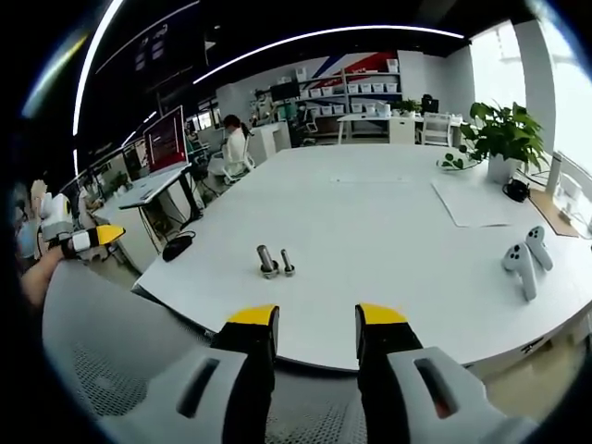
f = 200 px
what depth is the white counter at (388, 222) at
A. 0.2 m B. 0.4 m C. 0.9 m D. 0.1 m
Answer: B
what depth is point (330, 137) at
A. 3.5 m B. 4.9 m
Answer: B
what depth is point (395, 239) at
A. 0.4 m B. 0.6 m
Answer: A
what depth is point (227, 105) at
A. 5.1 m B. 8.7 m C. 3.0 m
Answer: A
